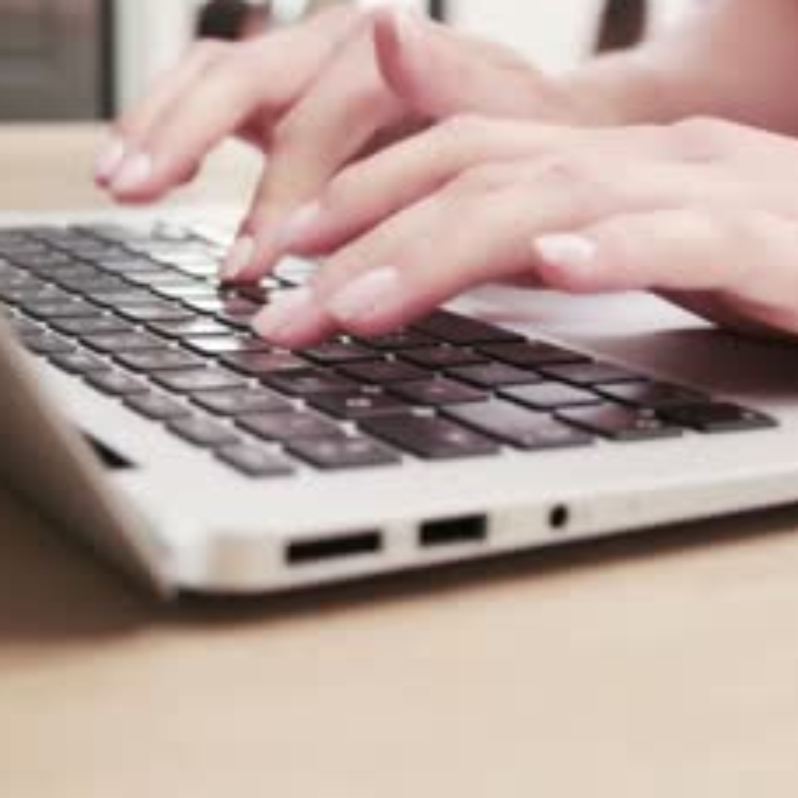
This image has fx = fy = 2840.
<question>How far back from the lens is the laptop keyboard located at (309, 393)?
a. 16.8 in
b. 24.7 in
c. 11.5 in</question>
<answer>b.</answer>
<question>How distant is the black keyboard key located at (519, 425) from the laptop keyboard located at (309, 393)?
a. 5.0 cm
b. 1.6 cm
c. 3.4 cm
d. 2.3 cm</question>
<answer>a.</answer>
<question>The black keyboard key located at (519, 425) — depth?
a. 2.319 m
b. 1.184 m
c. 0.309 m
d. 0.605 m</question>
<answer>d.</answer>
